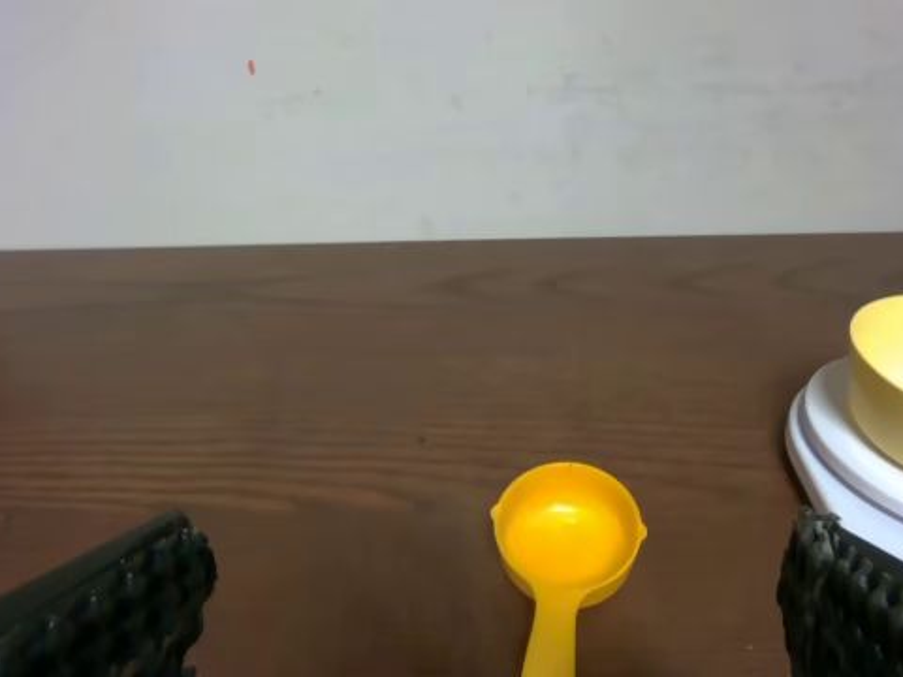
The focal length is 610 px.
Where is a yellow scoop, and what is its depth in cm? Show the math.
Pixel: (569, 529)
Edges: (513, 579), (637, 554)
Size in the image = √((637 − 513)² + (579 − 554)²) = 126 px
Actual size ≈ 5.4 cm
Distance from the camera = focal length × actual size ÷ size in the image = 610 × 5.4 ÷ 126 = 26.1 cm
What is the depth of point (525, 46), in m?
0.517
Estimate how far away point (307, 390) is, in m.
0.407
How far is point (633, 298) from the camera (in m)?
0.509
